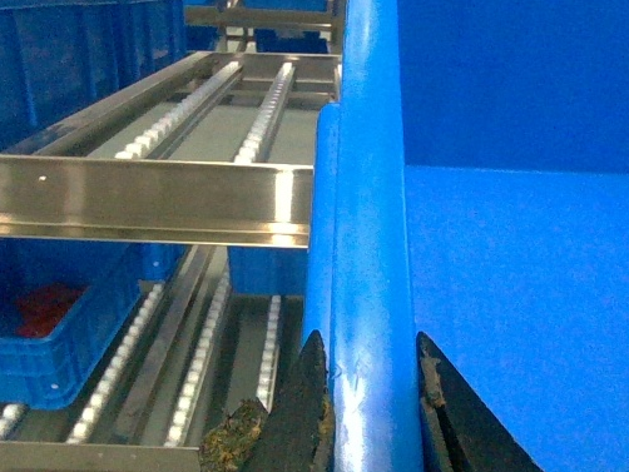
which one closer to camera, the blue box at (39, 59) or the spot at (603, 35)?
The spot at (603, 35)
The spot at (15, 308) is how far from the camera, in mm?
1170 millimeters
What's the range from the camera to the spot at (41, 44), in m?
0.67 meters
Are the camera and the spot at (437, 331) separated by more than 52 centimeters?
No
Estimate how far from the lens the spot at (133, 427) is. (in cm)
96 centimeters
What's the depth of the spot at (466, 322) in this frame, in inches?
10 inches
